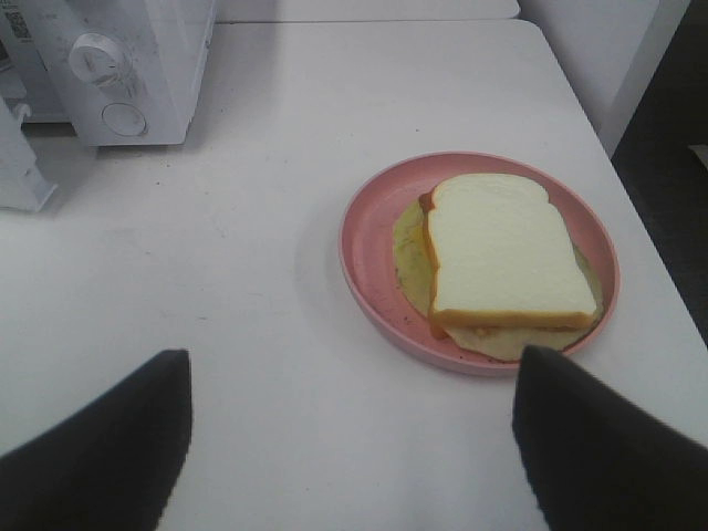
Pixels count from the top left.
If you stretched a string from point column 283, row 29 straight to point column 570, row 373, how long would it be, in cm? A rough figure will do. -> About 65 centimeters.
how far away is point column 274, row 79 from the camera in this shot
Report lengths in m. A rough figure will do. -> About 0.61 meters.
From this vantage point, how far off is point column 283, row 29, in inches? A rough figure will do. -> About 27 inches.
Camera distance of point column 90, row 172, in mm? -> About 506 millimeters.
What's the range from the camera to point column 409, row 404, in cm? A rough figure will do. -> About 36 centimeters.
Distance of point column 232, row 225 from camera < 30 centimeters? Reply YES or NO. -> NO.
